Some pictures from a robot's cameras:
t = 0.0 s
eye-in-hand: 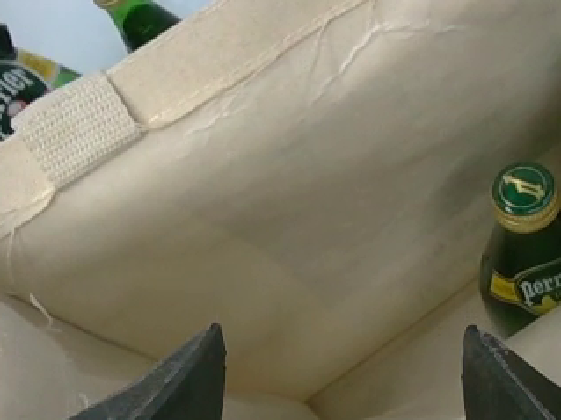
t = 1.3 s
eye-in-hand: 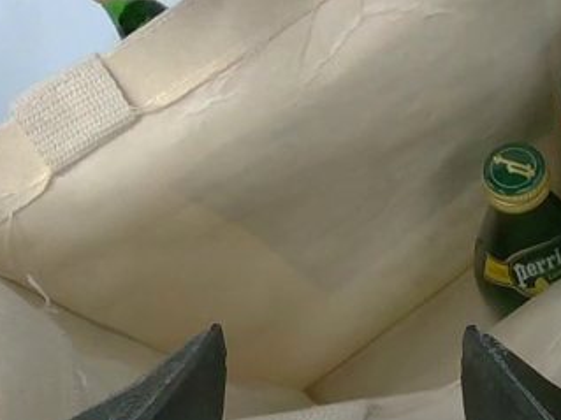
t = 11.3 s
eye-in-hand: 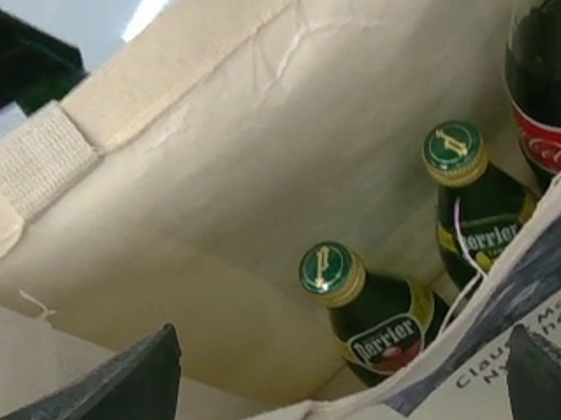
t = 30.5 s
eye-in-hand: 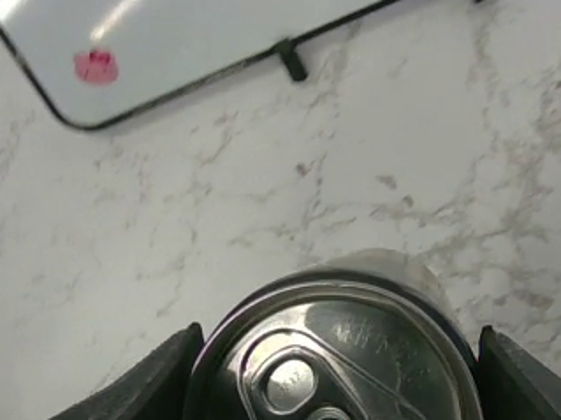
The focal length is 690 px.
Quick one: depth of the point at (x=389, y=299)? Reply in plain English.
Its depth is about 12.6 cm.
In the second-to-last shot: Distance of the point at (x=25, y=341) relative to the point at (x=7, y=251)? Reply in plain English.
It's about 5.2 cm.
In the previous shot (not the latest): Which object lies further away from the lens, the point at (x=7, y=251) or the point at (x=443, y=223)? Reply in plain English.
The point at (x=443, y=223) is further away.
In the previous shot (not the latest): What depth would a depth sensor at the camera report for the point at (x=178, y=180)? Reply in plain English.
About 29.1 cm.
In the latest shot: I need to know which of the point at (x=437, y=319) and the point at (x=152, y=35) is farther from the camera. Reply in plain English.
I think the point at (x=152, y=35).
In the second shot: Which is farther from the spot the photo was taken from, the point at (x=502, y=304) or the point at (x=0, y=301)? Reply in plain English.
The point at (x=502, y=304) sits farther back.
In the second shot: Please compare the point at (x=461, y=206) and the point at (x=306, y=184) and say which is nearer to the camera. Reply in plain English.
The point at (x=306, y=184) is nearer.
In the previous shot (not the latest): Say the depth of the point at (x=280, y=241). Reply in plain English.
Roughly 35.4 cm from the viewpoint.
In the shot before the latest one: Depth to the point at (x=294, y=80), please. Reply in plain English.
28.0 cm.
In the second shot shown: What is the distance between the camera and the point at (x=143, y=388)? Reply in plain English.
The camera is 11.0 cm from the point at (x=143, y=388).
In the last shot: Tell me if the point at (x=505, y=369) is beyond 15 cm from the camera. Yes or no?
no
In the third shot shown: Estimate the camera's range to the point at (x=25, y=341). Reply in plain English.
It's about 24.6 cm away.
